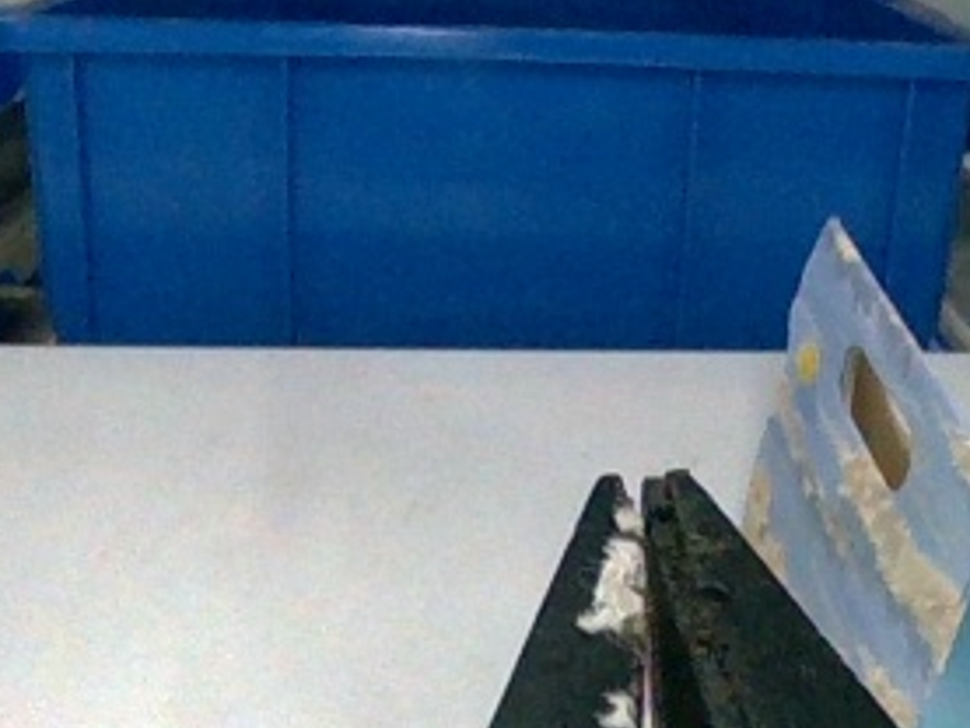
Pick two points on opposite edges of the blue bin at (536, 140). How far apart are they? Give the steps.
Real size: about 44.6 cm
Endpoints: (33, 140), (964, 140)
Size in pixels = 964 - 33 = 931 px
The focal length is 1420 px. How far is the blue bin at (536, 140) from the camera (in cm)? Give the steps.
Distance from the camera = focal length * real size / size in pixels = 1420 * 44.6 / 931 = 68.0 cm
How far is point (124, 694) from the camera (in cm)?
45.4
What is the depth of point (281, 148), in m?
0.675
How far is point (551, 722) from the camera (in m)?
0.074
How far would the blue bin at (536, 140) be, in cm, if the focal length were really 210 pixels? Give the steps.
Distance from the camera = focal length * real size / size in pixels = 210 * 44.6 / 931 = 10.1 cm
